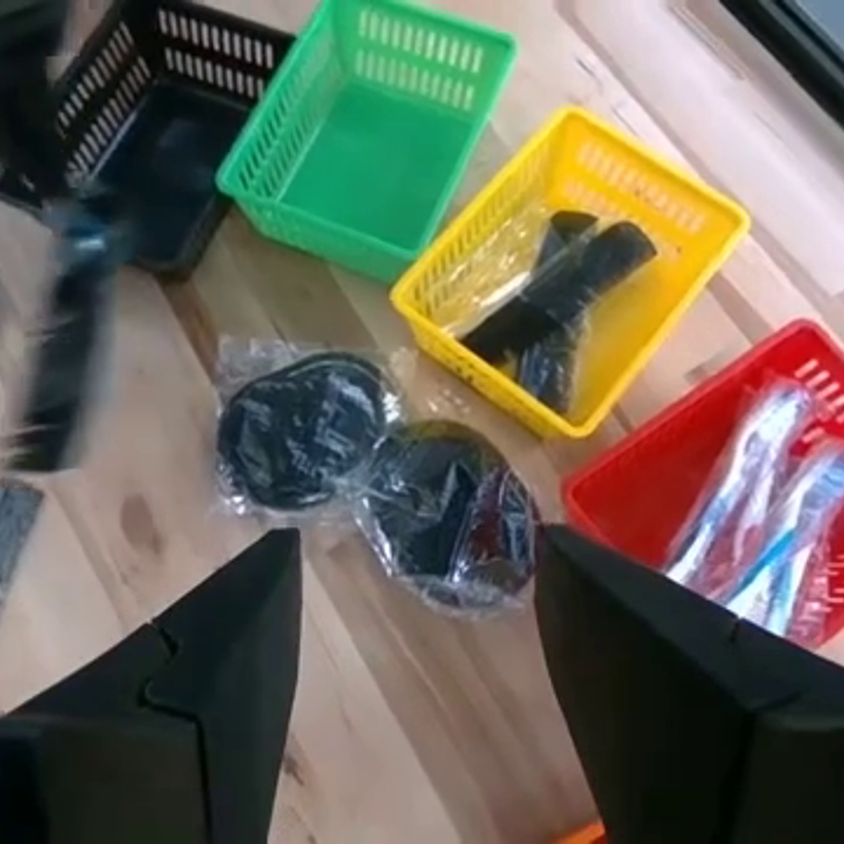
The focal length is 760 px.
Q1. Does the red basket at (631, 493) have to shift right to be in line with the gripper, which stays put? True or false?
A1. false

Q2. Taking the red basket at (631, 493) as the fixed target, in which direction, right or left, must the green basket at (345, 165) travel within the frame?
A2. right

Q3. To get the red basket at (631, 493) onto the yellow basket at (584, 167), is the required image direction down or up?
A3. up

